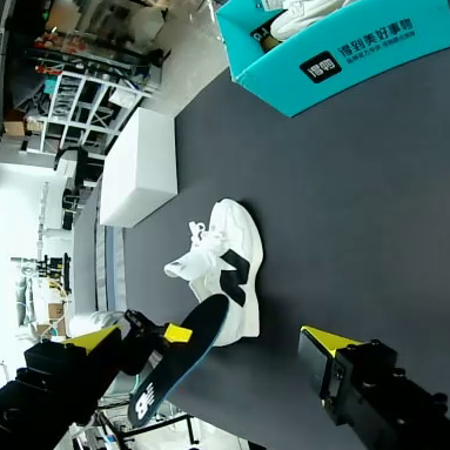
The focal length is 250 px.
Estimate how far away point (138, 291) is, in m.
0.932
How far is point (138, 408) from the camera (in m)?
0.300
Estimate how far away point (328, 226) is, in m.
0.369
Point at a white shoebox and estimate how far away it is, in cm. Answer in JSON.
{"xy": [140, 180], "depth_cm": 64.8}
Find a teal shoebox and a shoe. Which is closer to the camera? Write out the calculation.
Teal shoebox: pixel (338, 64), depth ~ 27.5 cm
Shoe: pixel (221, 263), depth ~ 44.4 cm
Depths: 27.5 < 44.4
Answer: teal shoebox
